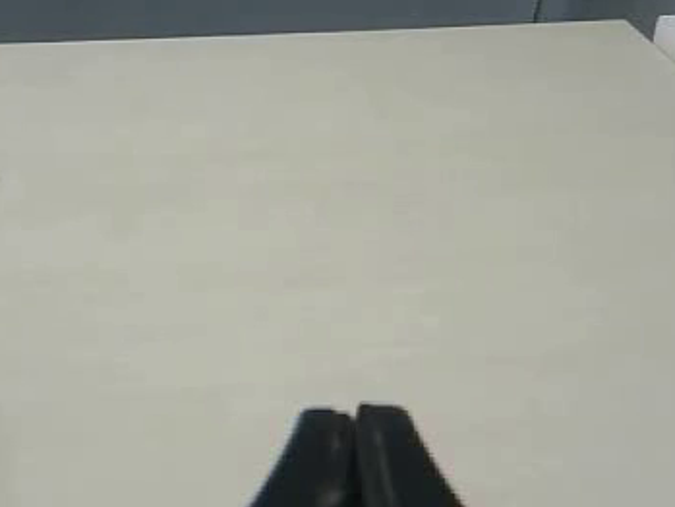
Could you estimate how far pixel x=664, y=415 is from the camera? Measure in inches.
15.0 inches
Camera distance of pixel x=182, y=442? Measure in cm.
36.0 centimetres
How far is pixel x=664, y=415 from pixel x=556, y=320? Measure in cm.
6.6 centimetres
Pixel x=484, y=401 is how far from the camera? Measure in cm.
38.3 centimetres
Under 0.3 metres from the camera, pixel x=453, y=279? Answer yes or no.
no
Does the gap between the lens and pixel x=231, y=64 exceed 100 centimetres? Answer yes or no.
no
